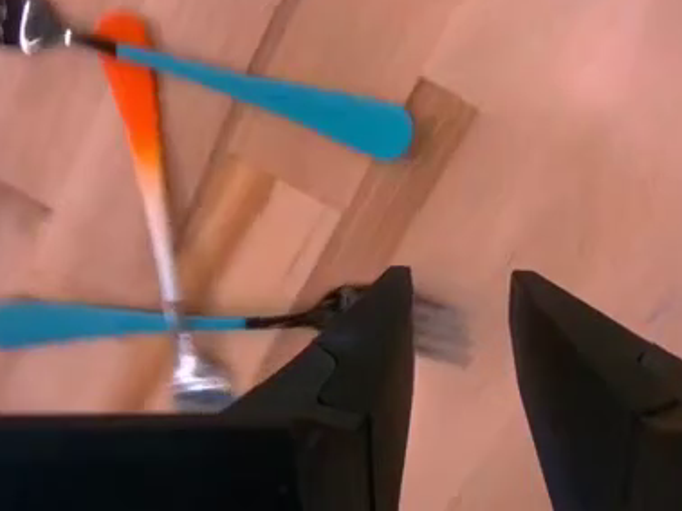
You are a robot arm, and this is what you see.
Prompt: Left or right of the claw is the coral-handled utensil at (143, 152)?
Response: left

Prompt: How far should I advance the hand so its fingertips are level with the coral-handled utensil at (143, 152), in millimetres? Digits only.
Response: 89

